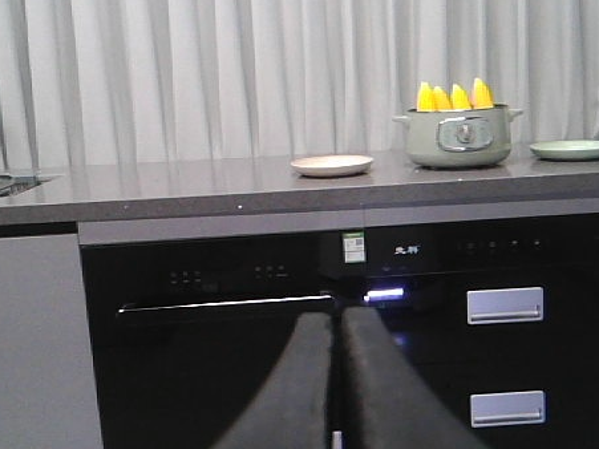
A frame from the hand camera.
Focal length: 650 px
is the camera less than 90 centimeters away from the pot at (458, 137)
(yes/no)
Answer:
No
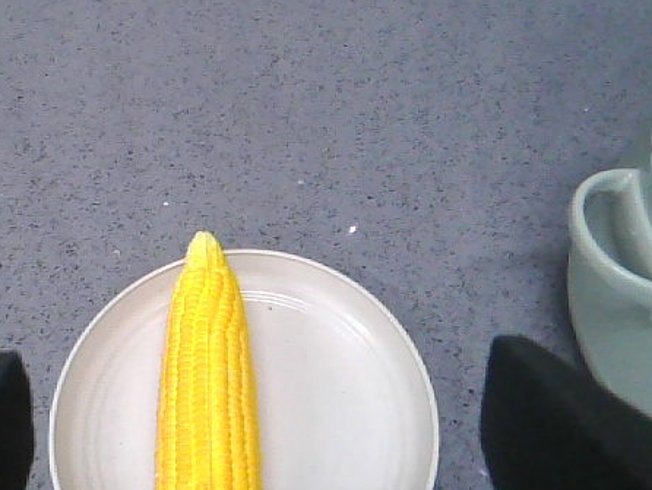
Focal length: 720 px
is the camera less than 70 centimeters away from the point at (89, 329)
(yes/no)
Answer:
Yes
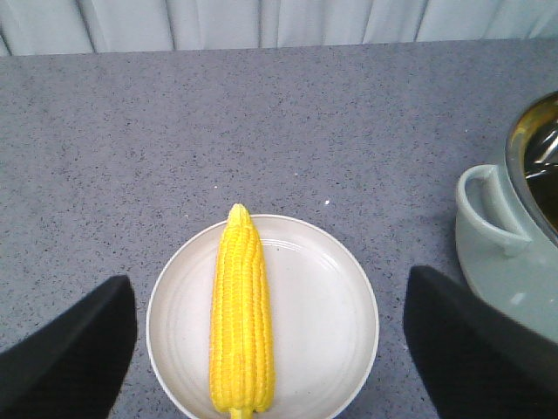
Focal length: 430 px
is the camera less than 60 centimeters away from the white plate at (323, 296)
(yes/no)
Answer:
Yes
